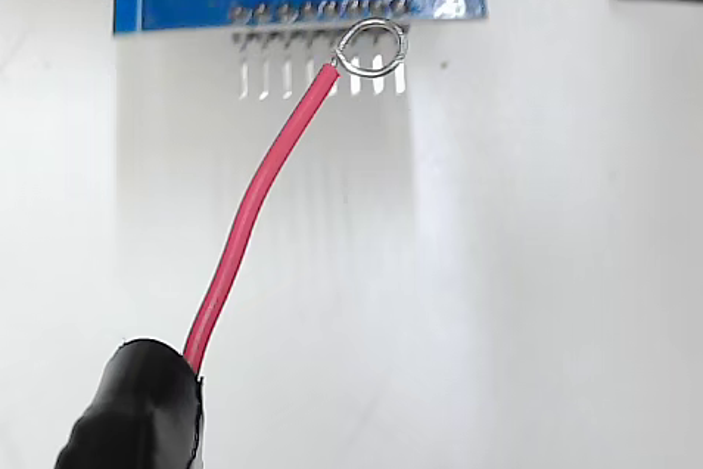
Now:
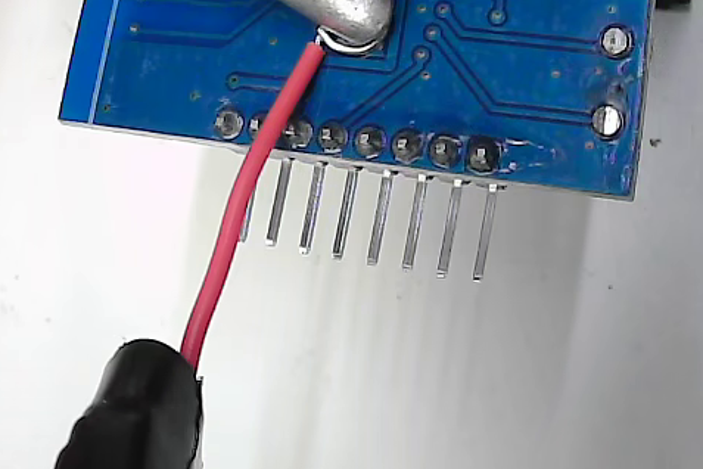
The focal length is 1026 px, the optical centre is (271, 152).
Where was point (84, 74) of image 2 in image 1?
[129, 3]
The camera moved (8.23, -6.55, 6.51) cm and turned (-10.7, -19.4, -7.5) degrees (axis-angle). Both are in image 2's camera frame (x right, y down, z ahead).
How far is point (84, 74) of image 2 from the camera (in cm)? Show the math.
In image 1: (129, 3)
Lens distortion: small
Without the rotation = (129, 3) rotated by (10.7, 19.4, 7.5) degrees = (517, -201)
Disparity in x = 517 - 84 = 433 px
Pixels from centre = 517 - 271 = 246 px
Depth = (focal length × move right - pixels from centre × move ahead) / disparity = (1026 × 8.23 - 246 × 6.51) / 433 = (8443.98 - 1601.46) / 433 = 6842.52 / 433 = 15.8 cm
